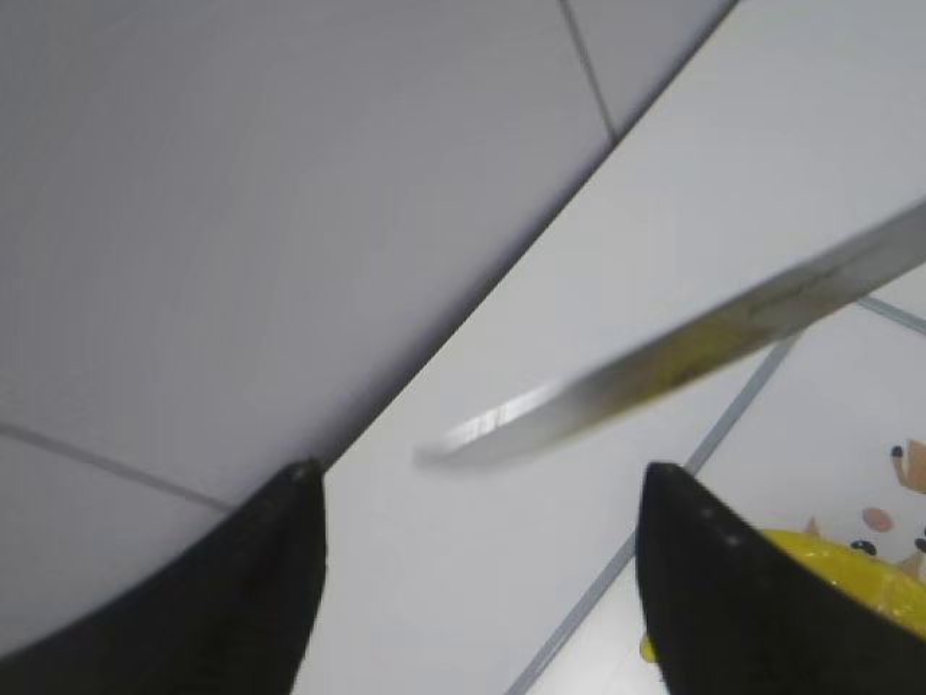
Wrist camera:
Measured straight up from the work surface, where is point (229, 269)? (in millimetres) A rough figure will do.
167
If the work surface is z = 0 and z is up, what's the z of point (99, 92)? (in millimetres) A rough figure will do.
273
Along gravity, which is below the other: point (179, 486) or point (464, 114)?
point (179, 486)
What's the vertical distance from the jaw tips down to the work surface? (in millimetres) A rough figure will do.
293
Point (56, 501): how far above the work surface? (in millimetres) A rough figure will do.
136
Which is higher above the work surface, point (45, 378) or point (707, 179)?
point (45, 378)
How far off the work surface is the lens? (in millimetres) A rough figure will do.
406
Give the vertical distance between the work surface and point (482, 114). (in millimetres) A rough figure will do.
112
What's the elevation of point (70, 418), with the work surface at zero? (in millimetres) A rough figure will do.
172
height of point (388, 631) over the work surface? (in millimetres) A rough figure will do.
0
